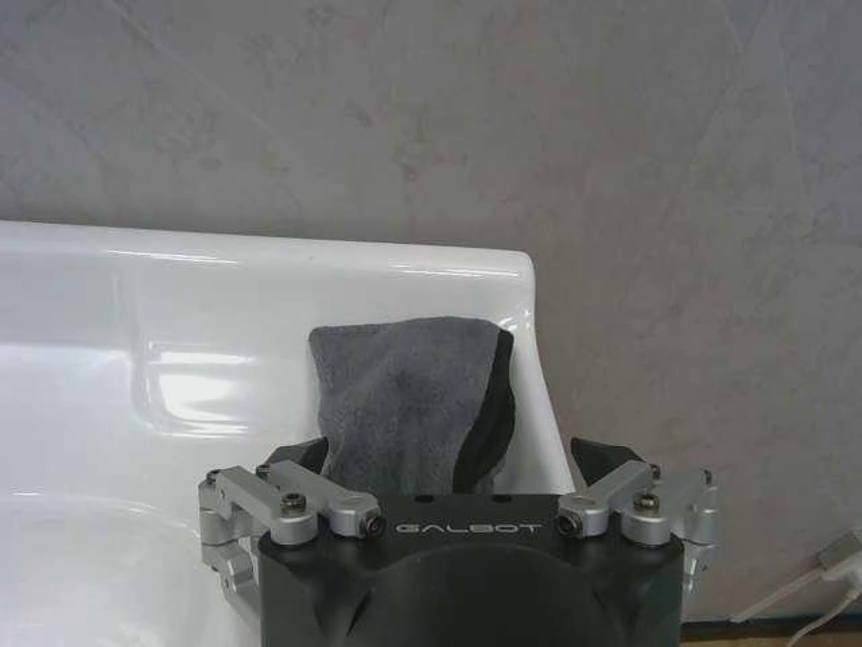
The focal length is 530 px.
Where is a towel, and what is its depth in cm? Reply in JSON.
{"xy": [411, 401], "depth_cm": 21.9}
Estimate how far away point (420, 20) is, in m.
0.227
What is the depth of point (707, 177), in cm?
29.6
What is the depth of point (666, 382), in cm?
42.6
